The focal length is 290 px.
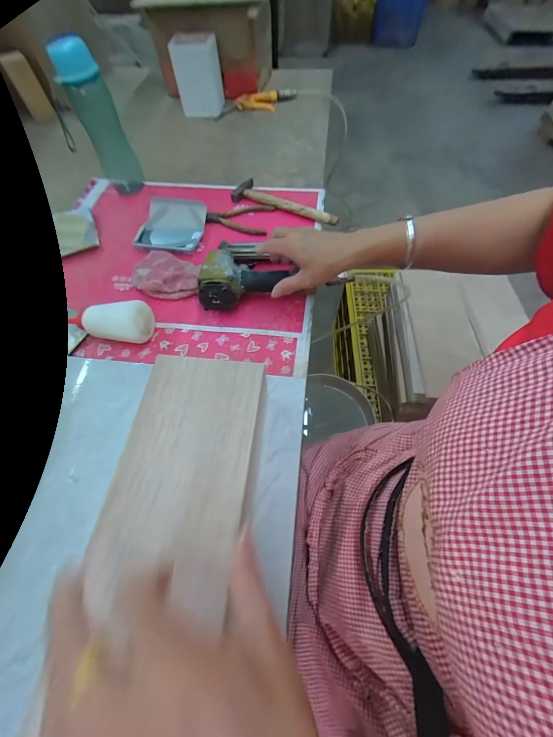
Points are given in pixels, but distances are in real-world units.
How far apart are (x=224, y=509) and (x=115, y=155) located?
0.787 metres

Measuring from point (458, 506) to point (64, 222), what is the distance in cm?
79.4

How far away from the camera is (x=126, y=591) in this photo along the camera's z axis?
0.530 ft

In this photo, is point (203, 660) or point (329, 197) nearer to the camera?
point (203, 660)

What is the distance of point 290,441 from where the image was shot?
0.382m

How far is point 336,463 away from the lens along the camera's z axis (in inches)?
17.43

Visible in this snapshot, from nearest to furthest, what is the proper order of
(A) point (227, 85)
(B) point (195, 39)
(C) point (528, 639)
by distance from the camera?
(C) point (528, 639)
(B) point (195, 39)
(A) point (227, 85)

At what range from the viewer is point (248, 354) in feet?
1.513

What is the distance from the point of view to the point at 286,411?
1.302 feet

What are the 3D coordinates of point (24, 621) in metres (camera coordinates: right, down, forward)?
(-0.255, 0.258, 0.299)

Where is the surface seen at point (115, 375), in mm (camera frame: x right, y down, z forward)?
(-237, 11, 436)

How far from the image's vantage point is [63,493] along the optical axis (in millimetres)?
361

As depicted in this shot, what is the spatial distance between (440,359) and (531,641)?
501 mm

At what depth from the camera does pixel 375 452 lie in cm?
42.6

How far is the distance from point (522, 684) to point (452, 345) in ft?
1.734

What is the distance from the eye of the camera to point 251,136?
81.9 cm

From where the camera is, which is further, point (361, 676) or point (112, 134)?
point (112, 134)

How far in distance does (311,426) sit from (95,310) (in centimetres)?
88.3

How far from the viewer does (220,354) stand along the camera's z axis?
46.2cm

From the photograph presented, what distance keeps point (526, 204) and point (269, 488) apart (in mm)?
416

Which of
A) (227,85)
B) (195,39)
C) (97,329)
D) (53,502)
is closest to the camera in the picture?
(53,502)

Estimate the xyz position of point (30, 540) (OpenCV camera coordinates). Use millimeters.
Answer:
(-283, 199, 340)
